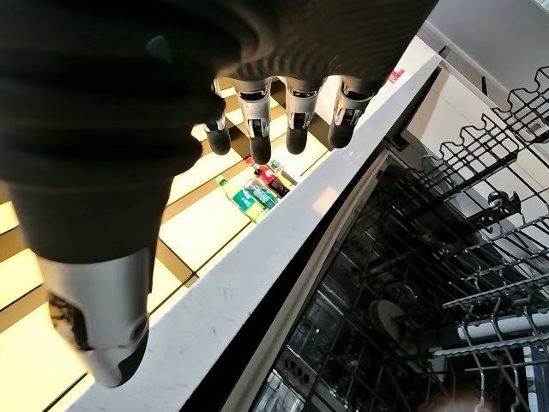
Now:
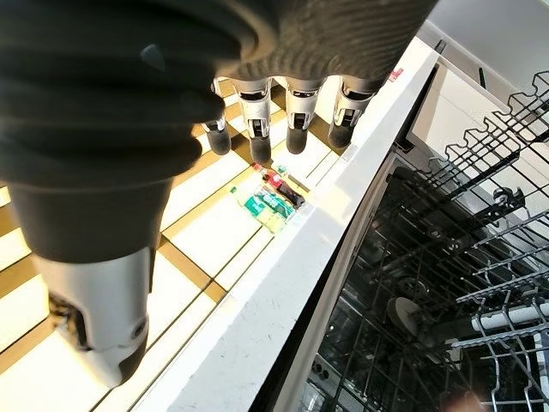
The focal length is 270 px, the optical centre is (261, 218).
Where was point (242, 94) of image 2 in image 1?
on the gripper
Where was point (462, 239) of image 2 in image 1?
[454, 244]
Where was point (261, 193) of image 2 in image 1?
[251, 187]
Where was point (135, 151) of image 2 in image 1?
on the gripper
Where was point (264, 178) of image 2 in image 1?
[256, 172]
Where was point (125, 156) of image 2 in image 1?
on the gripper
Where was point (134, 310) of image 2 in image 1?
on the gripper
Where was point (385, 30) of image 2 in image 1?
on the gripper
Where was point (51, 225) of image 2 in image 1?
on the gripper
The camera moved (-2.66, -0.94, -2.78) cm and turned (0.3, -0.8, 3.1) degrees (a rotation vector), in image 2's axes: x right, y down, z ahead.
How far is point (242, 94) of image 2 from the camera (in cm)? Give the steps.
Match in image 1: it moves with the camera, so can't triangulate
Depth by eye ≈ 14.1 cm
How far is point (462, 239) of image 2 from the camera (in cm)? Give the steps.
Match in image 1: (454, 244)
Lens distortion: small
Without the rotation = (454, 244) rotated by (-0.3, 0.8, -3.1) degrees = (461, 235)
Disparity in y = 235 - 239 = -4 px, too small to triangulate
Depth by eye ≈ 55.2 cm
